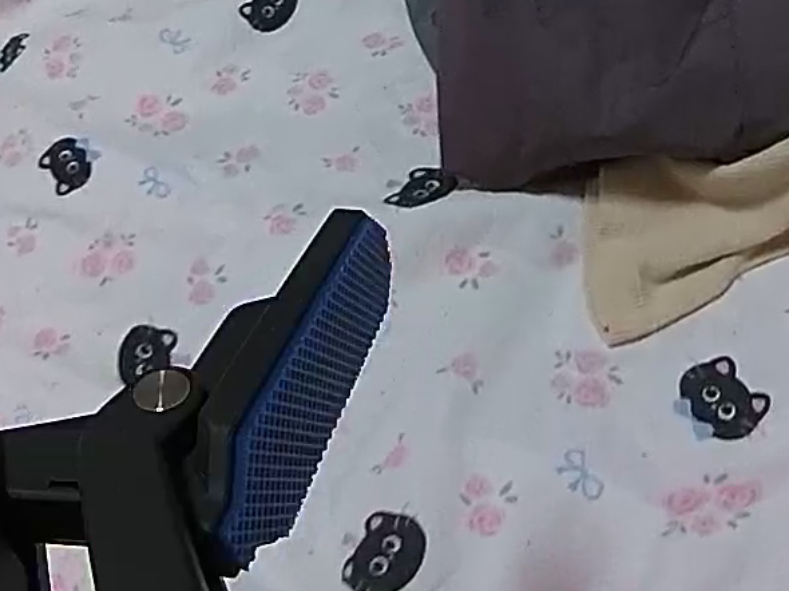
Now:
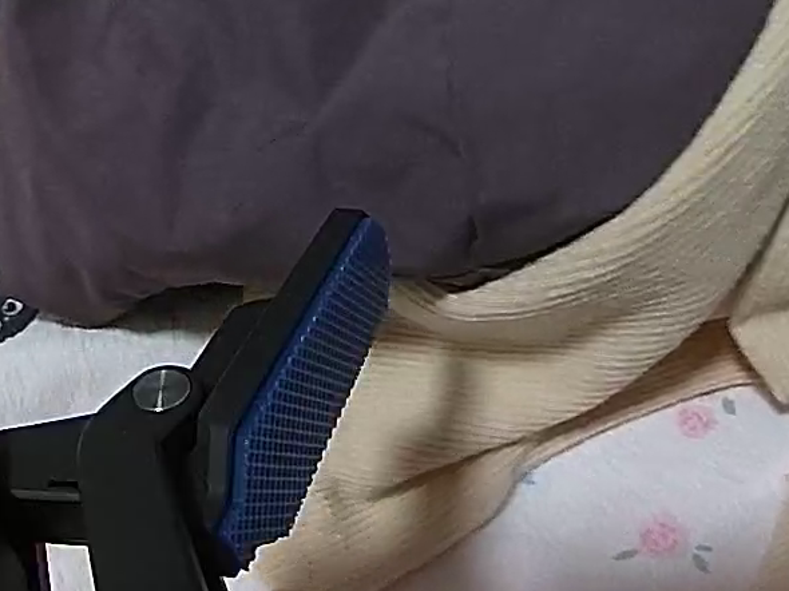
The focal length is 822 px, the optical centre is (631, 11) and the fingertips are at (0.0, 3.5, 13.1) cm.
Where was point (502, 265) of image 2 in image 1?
[747, 152]
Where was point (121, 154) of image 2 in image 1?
[558, 90]
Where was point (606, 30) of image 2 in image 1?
out of view
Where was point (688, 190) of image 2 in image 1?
out of view
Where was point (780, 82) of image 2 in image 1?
out of view
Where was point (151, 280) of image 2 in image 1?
[570, 155]
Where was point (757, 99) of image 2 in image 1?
out of view
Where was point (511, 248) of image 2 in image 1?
[755, 141]
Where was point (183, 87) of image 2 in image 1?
[590, 59]
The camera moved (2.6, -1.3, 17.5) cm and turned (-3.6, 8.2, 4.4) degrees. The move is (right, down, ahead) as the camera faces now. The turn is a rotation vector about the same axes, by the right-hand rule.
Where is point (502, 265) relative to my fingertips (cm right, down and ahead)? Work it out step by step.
In image 1: (747, 152)
Lens distortion: small
Corrected for the turn = (747, 152) rotated by (3.6, -8.2, -4.4) degrees = (636, 93)
Shift in y = 93 - 265 = -172 px
Pixels from centre = 93 - 11 = 82 px
Depth = (focal length * move down - pixels from centre * move ahead) / shift = (822 * (-1.3) - 82 * 17.5) / (-172) = (-1068.6 - 1435) / (-172) = -2503.6 / (-172) = 14.6 cm
Right of the camera: about -2.4 cm
Down from the camera: about 4.7 cm
From the fingertips = (right, down, depth) - fingertips = (-2.4, 4.7, 14.6) - (0.0, 3.5, 13.1) = (-2.4, 1.2, 1.5) cm
Between the fingers? maybe
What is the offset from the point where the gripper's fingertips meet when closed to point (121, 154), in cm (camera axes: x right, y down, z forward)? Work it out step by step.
In image 1: (558, 90)
Lens distortion: too large to triangulate
Depth by eye: about 13.6 cm
Right of the camera: about -9.9 cm
Down from the camera: about 2.8 cm
From the fingertips = (right, down, depth) - fingertips = (-9.9, 2.8, 13.6) - (0.0, 3.5, 13.1) = (-9.9, -0.7, 0.5) cm
Between the fingers? no
